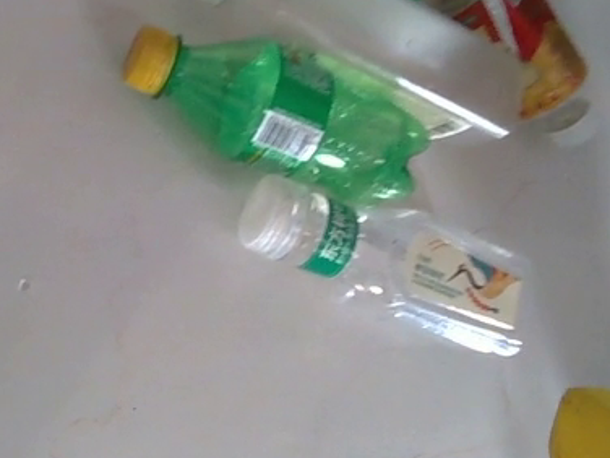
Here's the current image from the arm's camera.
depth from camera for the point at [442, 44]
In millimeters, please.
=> The depth is 365 mm.
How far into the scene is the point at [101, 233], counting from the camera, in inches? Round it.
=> The point at [101, 233] sits about 12 in away.
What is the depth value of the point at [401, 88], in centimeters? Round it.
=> Estimated at 35 cm.
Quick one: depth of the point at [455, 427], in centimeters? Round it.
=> Close to 41 cm.
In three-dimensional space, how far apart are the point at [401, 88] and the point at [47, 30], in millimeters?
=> It comes to 187 mm.
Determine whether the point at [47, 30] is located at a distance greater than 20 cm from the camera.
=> yes
